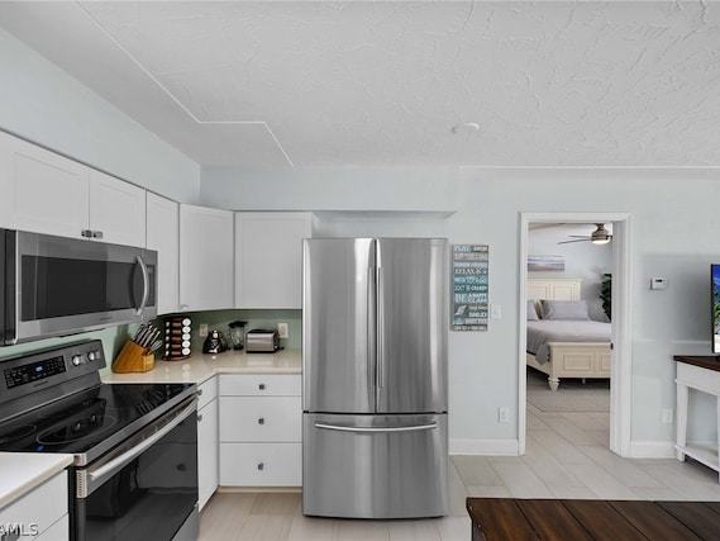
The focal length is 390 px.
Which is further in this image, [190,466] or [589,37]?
[190,466]

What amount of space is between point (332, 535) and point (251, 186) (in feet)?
7.90

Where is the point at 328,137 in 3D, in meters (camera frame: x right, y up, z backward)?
(-0.20, 0.81, -2.40)

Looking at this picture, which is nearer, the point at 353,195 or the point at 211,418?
the point at 211,418

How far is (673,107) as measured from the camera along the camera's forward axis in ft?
6.51

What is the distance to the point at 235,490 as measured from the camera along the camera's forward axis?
2661 millimetres

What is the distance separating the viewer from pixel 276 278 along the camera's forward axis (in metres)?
2.99

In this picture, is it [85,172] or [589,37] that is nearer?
[589,37]

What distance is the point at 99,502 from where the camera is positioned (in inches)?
53.3

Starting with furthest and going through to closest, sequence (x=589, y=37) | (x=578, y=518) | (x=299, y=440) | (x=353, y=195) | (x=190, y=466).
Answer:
(x=353, y=195) > (x=299, y=440) > (x=190, y=466) > (x=589, y=37) > (x=578, y=518)

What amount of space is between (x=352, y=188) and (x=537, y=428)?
3.00m

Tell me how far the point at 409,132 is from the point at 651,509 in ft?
6.50

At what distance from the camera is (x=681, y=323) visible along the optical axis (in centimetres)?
334

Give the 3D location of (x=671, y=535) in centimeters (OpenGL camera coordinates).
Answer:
(86, -73, -110)

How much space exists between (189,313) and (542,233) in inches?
260

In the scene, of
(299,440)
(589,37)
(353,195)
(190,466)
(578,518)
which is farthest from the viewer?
(353,195)

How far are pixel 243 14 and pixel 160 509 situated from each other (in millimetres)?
2040

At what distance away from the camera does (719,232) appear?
132 inches

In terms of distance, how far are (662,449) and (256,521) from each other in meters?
3.30

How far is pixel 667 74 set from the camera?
167 centimetres

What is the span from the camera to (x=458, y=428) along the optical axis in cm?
333

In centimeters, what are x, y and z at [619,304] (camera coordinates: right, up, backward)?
(220, -29, -337)

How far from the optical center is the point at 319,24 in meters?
1.33
